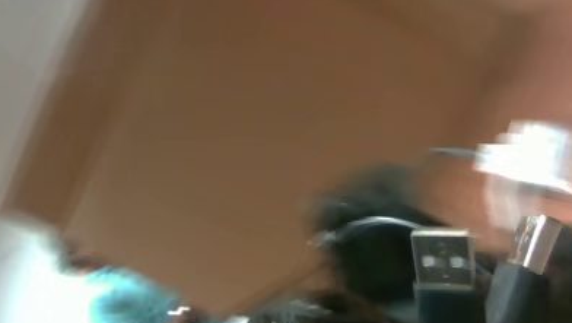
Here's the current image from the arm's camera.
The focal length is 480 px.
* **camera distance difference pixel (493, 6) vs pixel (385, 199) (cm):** 59.2
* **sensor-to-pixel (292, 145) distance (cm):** 89.7
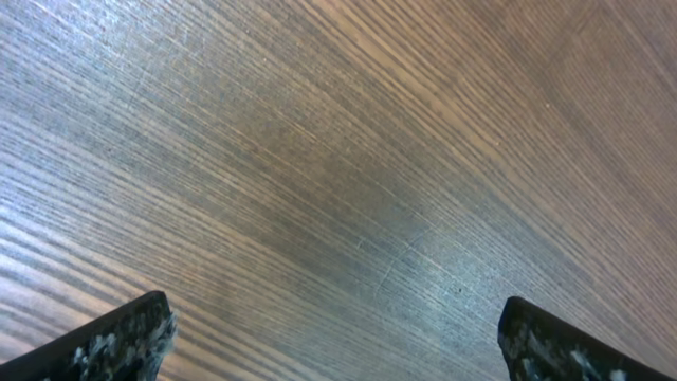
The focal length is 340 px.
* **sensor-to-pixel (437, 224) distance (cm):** 16.4
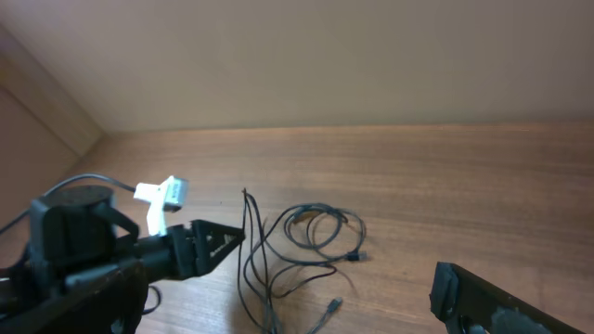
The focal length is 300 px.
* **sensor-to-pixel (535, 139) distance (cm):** 51.2
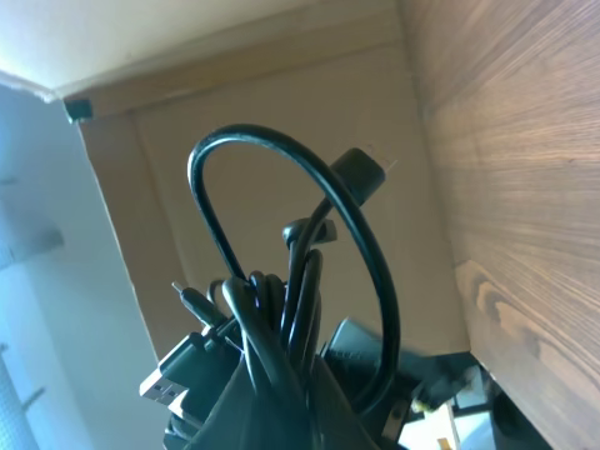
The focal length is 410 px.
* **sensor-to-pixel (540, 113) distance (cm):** 40.5
